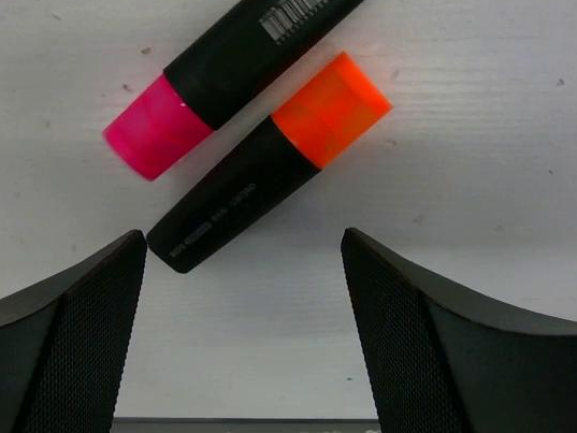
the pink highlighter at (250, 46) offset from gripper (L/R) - 2mm right
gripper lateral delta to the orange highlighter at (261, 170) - 6mm right
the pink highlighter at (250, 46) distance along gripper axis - 34mm
